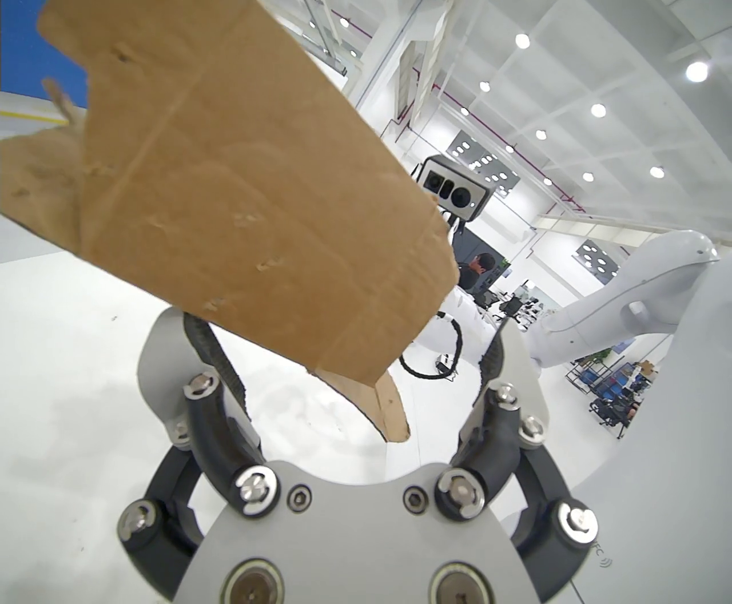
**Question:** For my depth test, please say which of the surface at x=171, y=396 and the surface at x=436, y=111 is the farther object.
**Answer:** surface at x=436, y=111

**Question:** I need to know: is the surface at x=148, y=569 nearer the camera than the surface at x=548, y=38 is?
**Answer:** Yes.

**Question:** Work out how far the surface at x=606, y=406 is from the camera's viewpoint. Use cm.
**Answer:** 515

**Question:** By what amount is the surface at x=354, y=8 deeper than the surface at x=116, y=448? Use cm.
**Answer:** 481

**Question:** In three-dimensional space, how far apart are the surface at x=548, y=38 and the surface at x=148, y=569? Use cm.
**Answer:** 619

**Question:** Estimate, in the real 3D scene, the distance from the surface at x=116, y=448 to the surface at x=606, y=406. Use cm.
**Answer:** 737

